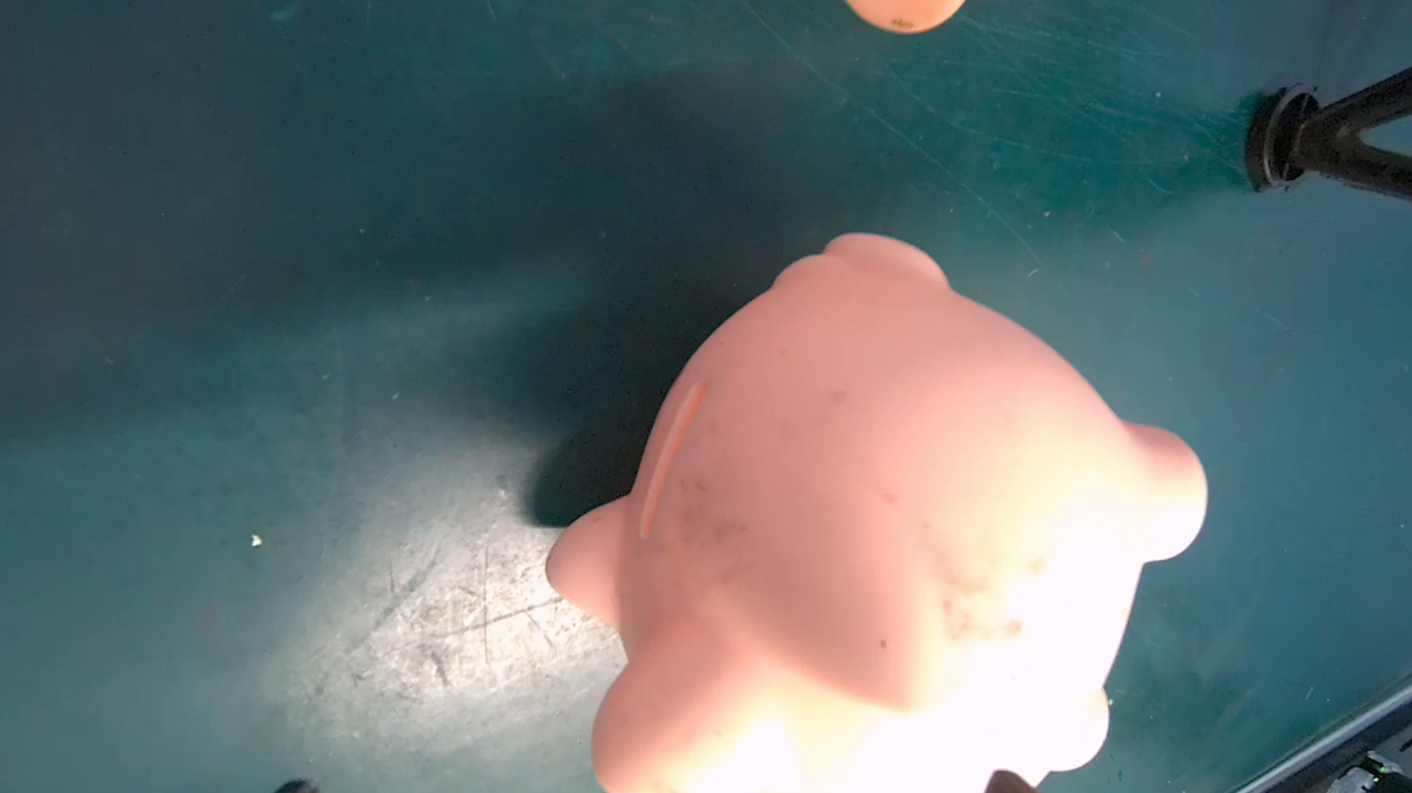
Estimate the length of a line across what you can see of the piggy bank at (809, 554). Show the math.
True size: about 9.7 cm
Edge pixels: (649, 438), (1090, 758)
Apparent size = sqrt((1090 - 649)^2 + (758 - 438)^2) = 545 px
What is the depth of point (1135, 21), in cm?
21.4
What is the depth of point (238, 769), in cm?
16.8
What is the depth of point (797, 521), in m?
0.106
